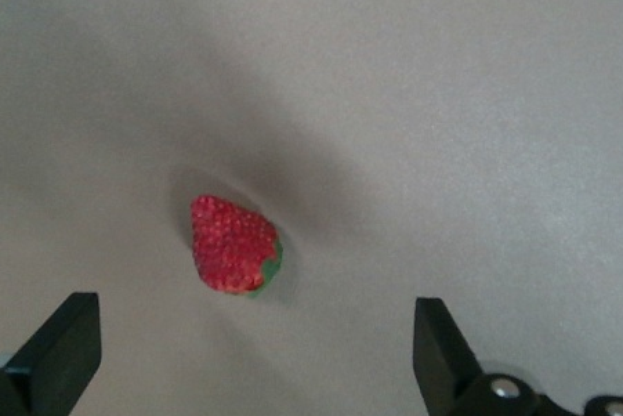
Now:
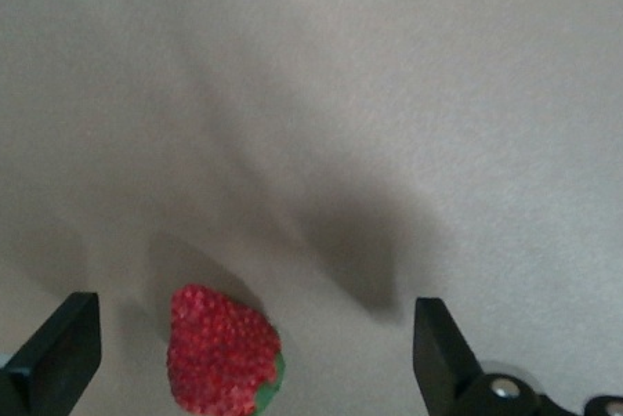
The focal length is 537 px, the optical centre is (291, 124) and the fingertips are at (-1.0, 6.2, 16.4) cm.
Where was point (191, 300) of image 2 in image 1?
[205, 204]
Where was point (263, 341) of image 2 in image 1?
[263, 230]
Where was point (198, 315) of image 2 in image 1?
[211, 214]
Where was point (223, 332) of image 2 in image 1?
[231, 224]
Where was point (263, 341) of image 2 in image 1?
[263, 230]
